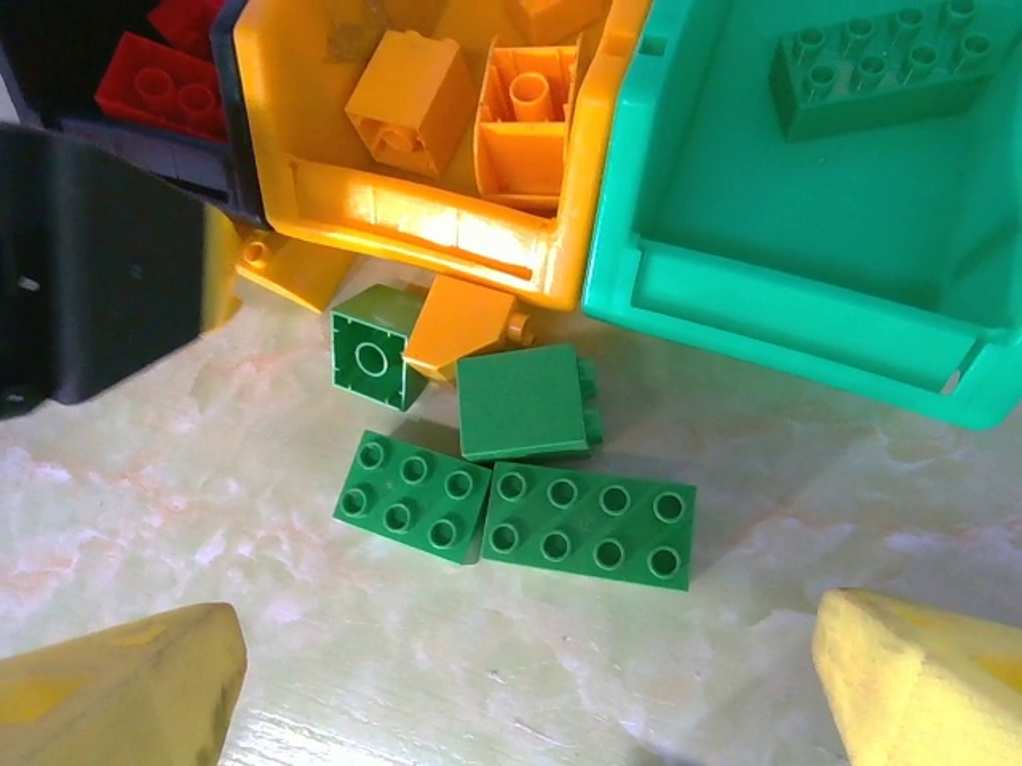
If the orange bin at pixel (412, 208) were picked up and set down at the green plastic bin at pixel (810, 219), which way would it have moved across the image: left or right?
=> right
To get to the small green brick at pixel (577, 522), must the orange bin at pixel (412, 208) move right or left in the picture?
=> right
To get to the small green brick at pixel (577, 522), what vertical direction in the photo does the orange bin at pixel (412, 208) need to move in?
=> down
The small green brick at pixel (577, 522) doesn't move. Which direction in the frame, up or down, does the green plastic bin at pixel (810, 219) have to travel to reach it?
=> down
